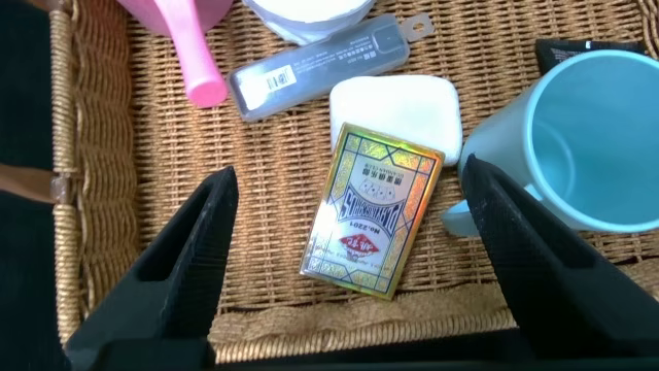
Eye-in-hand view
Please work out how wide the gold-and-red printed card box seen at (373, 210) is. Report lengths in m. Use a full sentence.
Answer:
From the image, the width of the gold-and-red printed card box seen at (373, 210) is estimated at 0.063 m.
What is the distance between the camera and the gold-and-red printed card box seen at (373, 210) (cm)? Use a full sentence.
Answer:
In camera coordinates, the gold-and-red printed card box seen at (373, 210) has a depth of 21.1 cm.
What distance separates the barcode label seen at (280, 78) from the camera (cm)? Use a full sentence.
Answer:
The barcode label seen at (280, 78) is at a depth of 22.8 cm.
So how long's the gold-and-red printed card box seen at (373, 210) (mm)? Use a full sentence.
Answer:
The real-world length of the gold-and-red printed card box seen at (373, 210) comes to approximately 100 mm.
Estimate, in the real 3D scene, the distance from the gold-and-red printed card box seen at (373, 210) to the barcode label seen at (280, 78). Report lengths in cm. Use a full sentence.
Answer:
The barcode label seen at (280, 78) lies at a distance from the gold-and-red printed card box seen at (373, 210) of about 10.9 cm.
